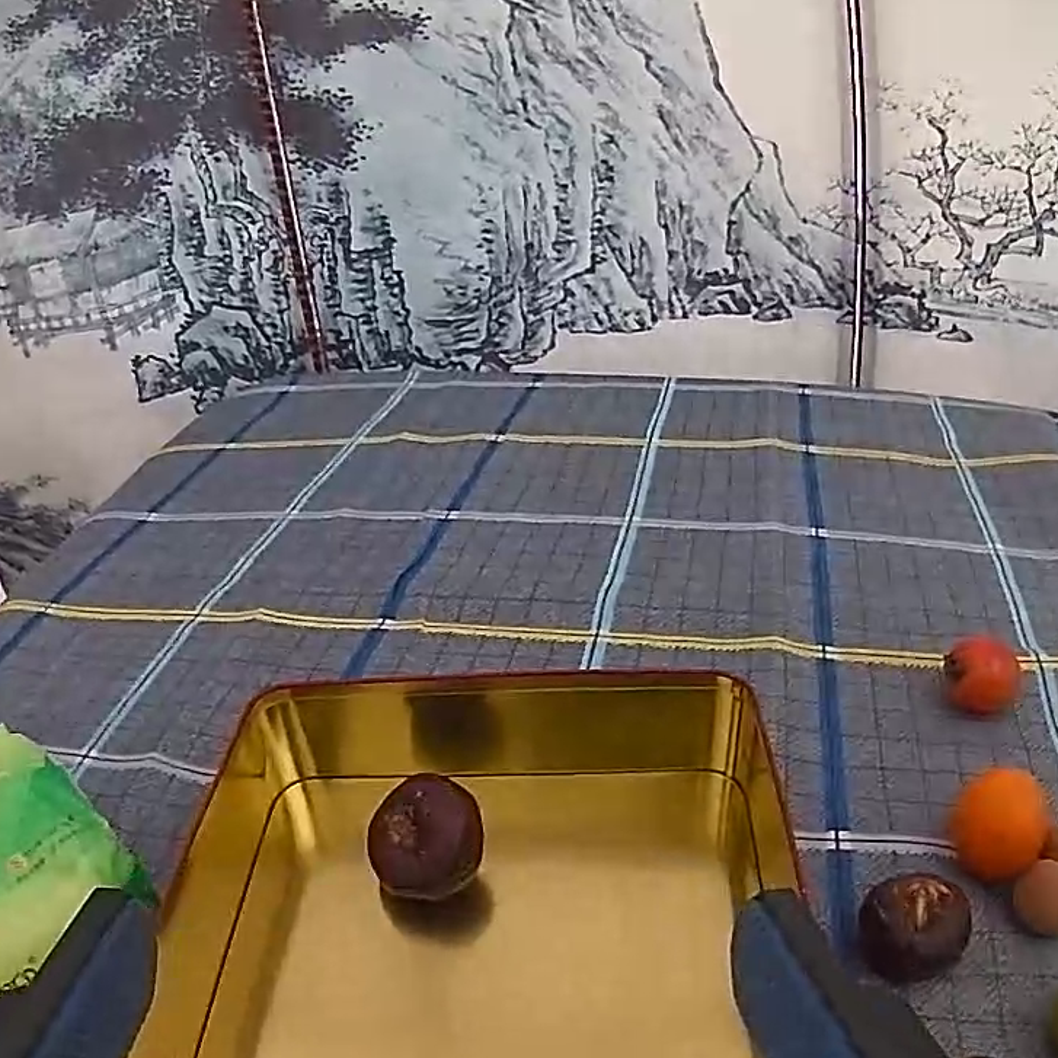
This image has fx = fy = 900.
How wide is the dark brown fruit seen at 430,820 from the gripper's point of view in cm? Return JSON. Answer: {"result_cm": 3.9}
